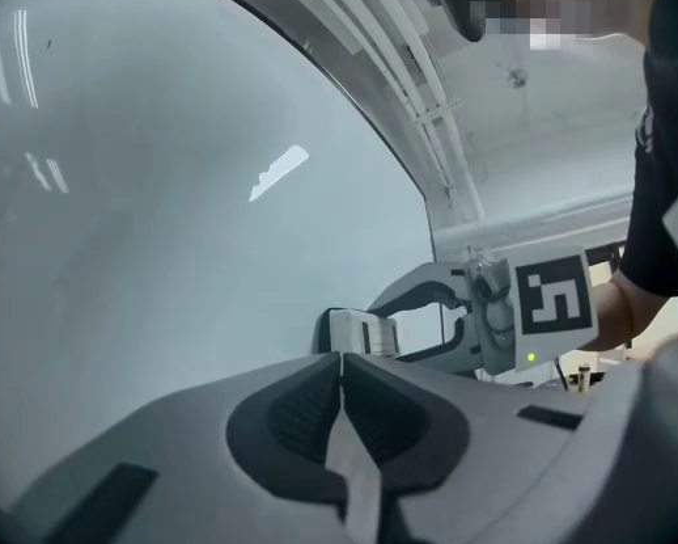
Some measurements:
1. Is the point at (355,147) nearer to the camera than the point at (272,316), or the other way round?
the point at (272,316)
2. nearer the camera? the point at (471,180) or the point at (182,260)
the point at (182,260)
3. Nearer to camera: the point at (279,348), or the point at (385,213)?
the point at (279,348)
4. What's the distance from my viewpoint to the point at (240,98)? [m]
0.134 meters
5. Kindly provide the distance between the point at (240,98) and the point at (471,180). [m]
2.240 meters
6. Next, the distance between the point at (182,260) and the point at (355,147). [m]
0.306 meters
